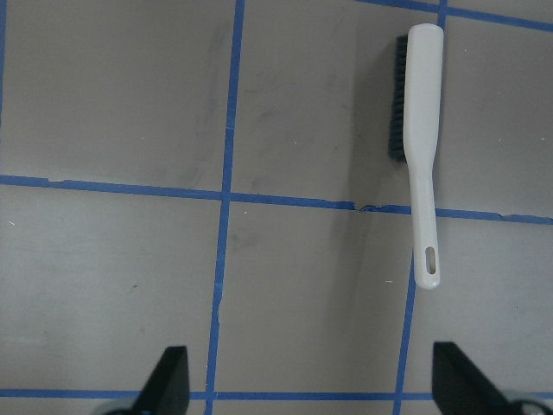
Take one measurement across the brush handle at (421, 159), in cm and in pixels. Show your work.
Actual size ≈ 26.9 cm
Edge pixels: (420, 285), (424, 24)
Size in the image = √((424 − 420)² + (285 − 24)²) = 261 px
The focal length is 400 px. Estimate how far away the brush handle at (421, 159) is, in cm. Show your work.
Depth = focal length × actual size ÷ size in the image = 400 × 26.9 ÷ 261 = 41.2 cm
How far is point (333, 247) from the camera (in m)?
0.479
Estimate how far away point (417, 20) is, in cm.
46.5
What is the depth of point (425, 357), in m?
0.510
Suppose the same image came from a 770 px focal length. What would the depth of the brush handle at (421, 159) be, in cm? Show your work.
Depth = focal length × actual size ÷ size in the image = 770 × 26.9 ÷ 261 = 79.4 cm
